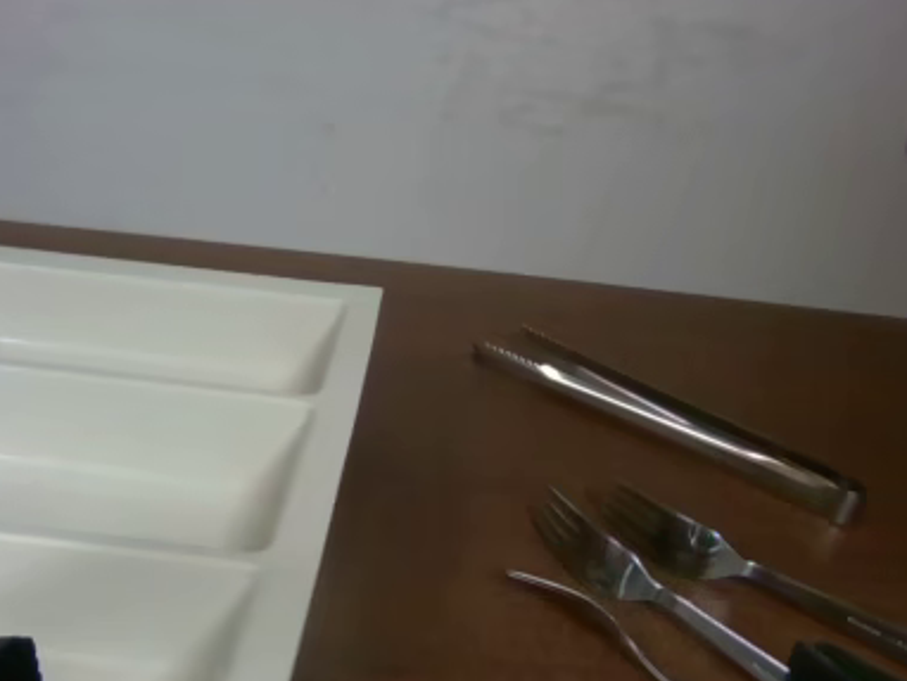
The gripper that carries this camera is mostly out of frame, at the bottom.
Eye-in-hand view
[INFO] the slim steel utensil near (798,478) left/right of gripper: right
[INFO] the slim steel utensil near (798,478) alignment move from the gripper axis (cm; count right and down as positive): [20.0, 13.0]
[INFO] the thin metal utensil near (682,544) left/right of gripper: right
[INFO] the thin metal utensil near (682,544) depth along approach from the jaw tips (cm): 21.5
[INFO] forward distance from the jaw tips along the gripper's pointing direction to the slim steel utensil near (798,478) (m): 0.270
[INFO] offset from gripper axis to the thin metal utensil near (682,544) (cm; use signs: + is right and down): [12.3, 13.3]
